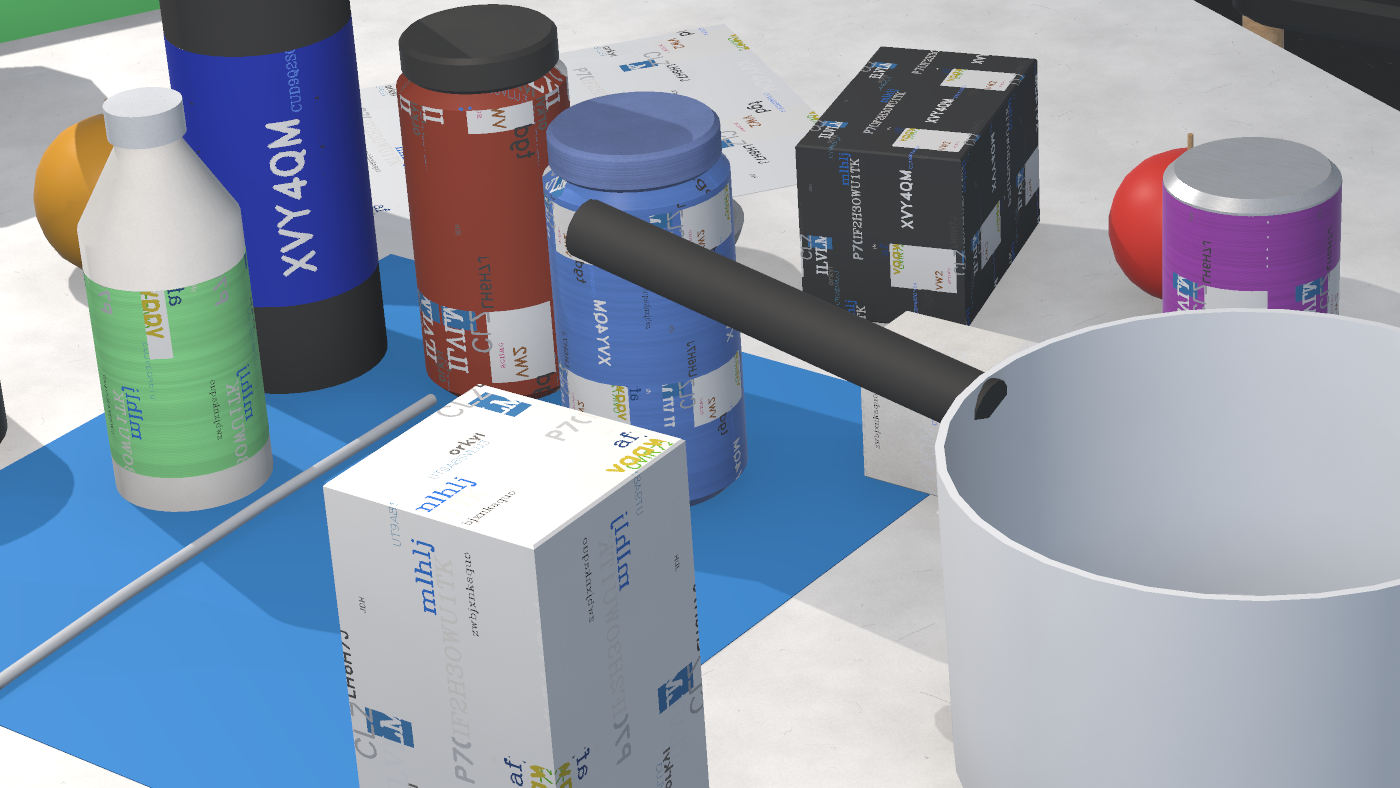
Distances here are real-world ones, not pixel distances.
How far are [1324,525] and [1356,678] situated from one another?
19.0 cm

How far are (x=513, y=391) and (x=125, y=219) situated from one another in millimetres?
187

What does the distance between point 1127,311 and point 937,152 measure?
0.11m

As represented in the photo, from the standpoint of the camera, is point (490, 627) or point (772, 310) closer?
point (490, 627)

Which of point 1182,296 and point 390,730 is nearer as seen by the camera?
point 390,730

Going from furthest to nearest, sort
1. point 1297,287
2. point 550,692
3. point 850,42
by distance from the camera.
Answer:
point 850,42
point 1297,287
point 550,692

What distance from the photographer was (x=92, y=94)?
5.836 feet

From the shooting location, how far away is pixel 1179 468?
1.25m

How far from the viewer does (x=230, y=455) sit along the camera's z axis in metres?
1.37

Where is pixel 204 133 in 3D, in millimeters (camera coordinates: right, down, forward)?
(-199, -105, 1418)

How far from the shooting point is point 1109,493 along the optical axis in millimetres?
1243

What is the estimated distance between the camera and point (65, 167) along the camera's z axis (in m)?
1.54

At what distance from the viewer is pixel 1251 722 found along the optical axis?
1066mm

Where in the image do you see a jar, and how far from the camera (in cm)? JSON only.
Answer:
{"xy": [625, 322], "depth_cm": 131.1}

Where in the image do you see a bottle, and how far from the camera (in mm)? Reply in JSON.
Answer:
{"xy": [172, 316], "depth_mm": 1339}

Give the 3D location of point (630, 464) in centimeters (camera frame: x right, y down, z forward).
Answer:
(-1.9, 1.9, 95.5)

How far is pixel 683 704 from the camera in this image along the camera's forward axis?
1.00 meters

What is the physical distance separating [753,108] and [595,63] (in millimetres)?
106

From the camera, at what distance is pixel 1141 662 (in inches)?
42.01
